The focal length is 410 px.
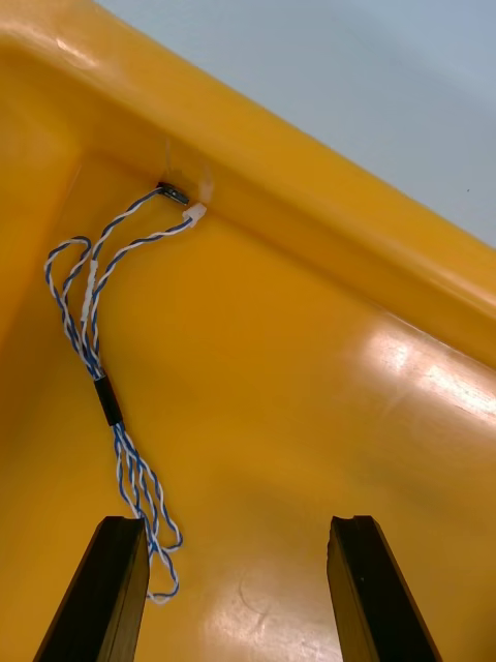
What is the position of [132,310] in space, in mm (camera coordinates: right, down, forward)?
(-42, -8, 161)

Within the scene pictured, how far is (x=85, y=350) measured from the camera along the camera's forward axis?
160 millimetres

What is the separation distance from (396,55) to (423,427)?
0.152 metres

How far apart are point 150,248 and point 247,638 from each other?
7.23 inches

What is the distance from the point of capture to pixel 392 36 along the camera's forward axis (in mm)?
153

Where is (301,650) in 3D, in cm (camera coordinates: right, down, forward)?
(3.0, 15.3, 19.4)

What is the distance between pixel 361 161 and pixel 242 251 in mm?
59

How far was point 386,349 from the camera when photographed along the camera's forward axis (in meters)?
0.171

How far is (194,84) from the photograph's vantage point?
89 millimetres

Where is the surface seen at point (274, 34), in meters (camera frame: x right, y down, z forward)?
(0.013, -0.110, 0.150)

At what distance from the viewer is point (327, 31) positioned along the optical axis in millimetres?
151

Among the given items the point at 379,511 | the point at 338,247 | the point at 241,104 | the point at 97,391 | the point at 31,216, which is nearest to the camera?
the point at 241,104

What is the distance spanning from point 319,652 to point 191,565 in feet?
0.261

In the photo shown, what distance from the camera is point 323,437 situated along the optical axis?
0.576 ft

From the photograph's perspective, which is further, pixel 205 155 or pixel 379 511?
pixel 379 511

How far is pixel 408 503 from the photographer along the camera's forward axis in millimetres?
185

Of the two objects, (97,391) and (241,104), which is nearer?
(241,104)

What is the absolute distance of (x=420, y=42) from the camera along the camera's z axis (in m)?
0.155

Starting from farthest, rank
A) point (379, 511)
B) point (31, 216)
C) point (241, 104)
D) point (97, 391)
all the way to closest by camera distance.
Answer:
point (379, 511), point (97, 391), point (31, 216), point (241, 104)

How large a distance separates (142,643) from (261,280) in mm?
175

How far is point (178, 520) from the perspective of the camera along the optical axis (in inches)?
6.95

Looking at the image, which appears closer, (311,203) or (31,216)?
(311,203)

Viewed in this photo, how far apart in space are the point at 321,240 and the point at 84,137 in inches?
3.42
